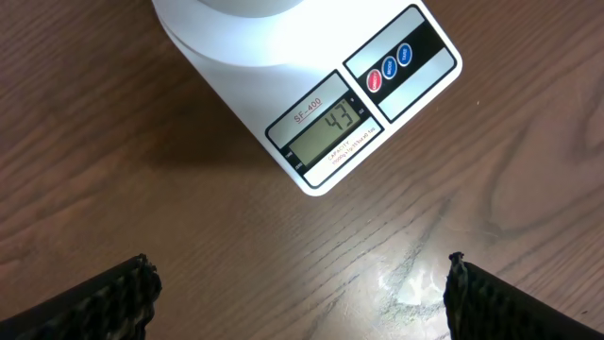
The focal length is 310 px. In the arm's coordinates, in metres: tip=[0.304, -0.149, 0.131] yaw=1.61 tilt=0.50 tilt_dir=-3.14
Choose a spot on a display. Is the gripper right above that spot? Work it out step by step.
Display: at (336, 122)
Going straight down, the gripper lands at: (299, 222)
Offset right in the picture: about 0.025 m
Offset up in the picture: about 0.073 m
Picture right, in the arm's axes = (cos(yaw), sin(yaw)) = (cos(1.61), sin(1.61)) = (-0.039, 0.999)
Picture up, in the arm's axes = (-sin(yaw), cos(yaw)) = (-0.999, -0.039)
Move = offset right * picture right + offset up * picture up = 0.025 * (-0.039, 0.999) + 0.073 * (-0.999, -0.039) = (-0.074, 0.022) m
New position = tip + move = (0.304, -0.149) + (-0.074, 0.022) = (0.230, -0.127) m
Distance to move = sqrt((-0.074)^2 + 0.022^2) = 0.077 m
Lined up (within 0.02 m)? 0.077 >= 0.02, so no
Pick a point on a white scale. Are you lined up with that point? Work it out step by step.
White scale: at (326, 69)
Going straight down, the gripper lands at: (299, 222)
Offset right in the picture: about 0.016 m
Offset up in the picture: about 0.108 m
Picture right, in the arm's axes = (cos(yaw), sin(yaw)) = (cos(1.61), sin(1.61)) = (-0.039, 0.999)
Picture up, in the arm's axes = (-sin(yaw), cos(yaw)) = (-0.999, -0.039)
Move = offset right * picture right + offset up * picture up = 0.016 * (-0.039, 0.999) + 0.108 * (-0.999, -0.039) = (-0.109, 0.012) m
New position = tip + move = (0.304, -0.149) + (-0.109, 0.012) = (0.195, -0.137) m
Distance to move = sqrt((-0.109)^2 + 0.012^2) = 0.110 m
Lined up (within 0.02 m)? 0.110 >= 0.02, so no
